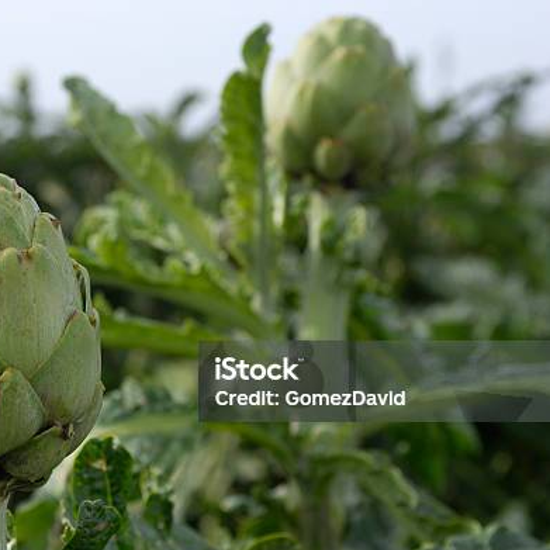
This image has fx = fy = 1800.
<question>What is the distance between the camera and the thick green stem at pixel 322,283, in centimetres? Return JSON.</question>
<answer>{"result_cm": 102.5}</answer>
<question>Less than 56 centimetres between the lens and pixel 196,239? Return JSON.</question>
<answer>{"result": false}</answer>
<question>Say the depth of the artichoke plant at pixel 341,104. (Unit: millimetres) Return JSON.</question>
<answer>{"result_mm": 980}</answer>
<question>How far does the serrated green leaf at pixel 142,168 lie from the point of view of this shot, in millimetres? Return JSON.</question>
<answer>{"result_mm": 1014}</answer>
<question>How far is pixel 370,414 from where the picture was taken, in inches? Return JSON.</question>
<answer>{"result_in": 39.8}</answer>
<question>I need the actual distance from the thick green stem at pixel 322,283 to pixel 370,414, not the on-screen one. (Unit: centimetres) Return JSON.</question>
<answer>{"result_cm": 7.9}</answer>
